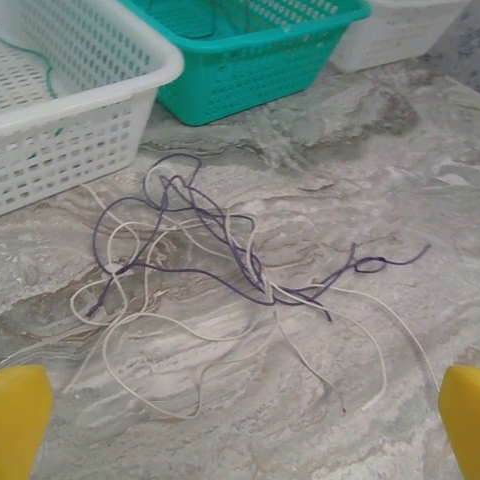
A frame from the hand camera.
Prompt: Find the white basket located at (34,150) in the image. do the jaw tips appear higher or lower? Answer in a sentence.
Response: In the image, the jaw tips appear lower than the white basket located at (34,150).

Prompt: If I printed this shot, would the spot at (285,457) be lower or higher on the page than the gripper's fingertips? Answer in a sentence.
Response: In the shot, the spot at (285,457) appears lower than the gripper's fingertips.

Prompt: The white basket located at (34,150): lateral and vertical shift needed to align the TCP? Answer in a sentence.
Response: Aligning the claw with the white basket in the gripper's own frame takes 14 centimeters left and 1 centimeter up.

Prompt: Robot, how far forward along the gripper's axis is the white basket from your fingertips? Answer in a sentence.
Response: The forward distance from the fingertips along the gripper's pointing direction to the white basket is 19 centimeters.

